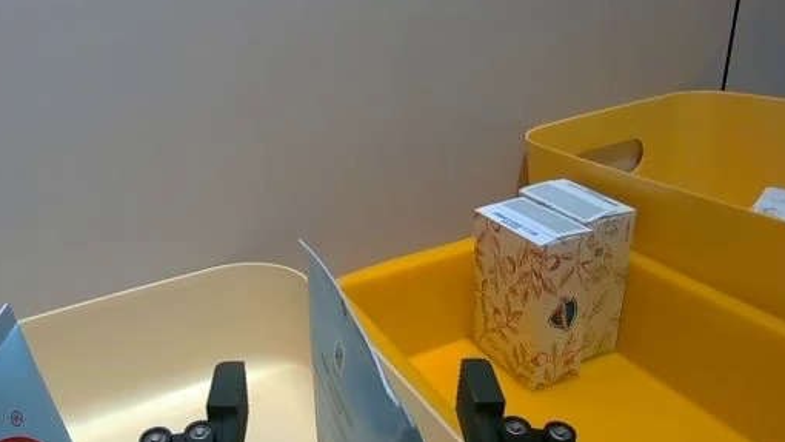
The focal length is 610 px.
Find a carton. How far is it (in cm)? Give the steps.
Position in the image: (530, 313)
Edges: (532, 200), (532, 387)
Span in the image = 387 - 200 = 187 px
True span ≈ 11.0 cm
Distance = focal length * true span / span in the image = 610 * 11.0 / 187 = 35.9 cm
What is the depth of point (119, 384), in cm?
38.2
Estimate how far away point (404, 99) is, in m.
0.400
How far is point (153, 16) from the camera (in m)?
0.322
